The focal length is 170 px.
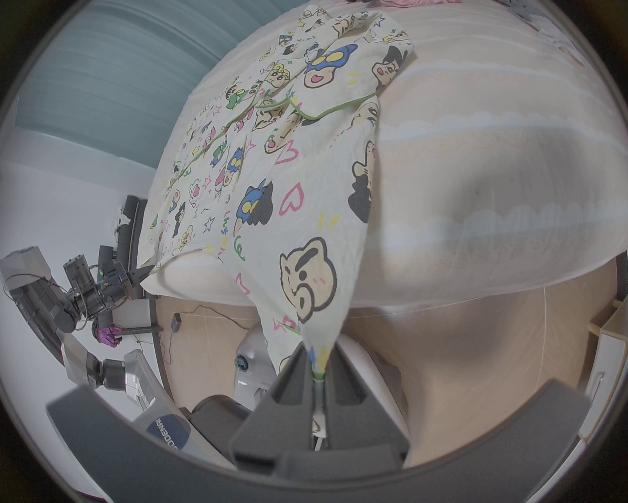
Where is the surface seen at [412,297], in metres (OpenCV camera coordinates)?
(0.078, 0.036, 0.119)

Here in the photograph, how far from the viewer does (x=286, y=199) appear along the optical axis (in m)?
0.109

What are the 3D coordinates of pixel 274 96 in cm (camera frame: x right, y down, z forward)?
(-5.1, -20.0, 16.9)

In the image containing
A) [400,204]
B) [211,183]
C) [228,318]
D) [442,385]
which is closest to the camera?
[400,204]

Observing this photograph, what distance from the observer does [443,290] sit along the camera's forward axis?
0.104 meters

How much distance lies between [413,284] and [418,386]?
504mm

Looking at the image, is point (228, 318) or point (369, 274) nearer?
point (369, 274)

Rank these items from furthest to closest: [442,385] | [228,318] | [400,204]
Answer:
[228,318] → [442,385] → [400,204]

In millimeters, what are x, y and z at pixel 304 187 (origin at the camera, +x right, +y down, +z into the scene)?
(-6, -40, 101)

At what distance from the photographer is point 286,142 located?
128mm

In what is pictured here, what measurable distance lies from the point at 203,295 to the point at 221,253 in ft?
0.567

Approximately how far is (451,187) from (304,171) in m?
0.096

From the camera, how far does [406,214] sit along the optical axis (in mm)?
99

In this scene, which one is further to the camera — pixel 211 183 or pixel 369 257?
pixel 211 183

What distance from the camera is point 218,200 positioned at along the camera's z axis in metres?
0.183

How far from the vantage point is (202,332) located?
3.026 ft

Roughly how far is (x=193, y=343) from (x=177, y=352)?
1.529ft

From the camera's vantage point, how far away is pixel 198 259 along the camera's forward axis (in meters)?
0.218

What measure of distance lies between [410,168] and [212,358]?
1.252 metres

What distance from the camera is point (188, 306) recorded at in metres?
1.054

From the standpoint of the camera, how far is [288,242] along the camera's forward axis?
0.322 ft

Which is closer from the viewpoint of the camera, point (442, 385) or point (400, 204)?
point (400, 204)

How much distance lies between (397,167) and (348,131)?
41 millimetres
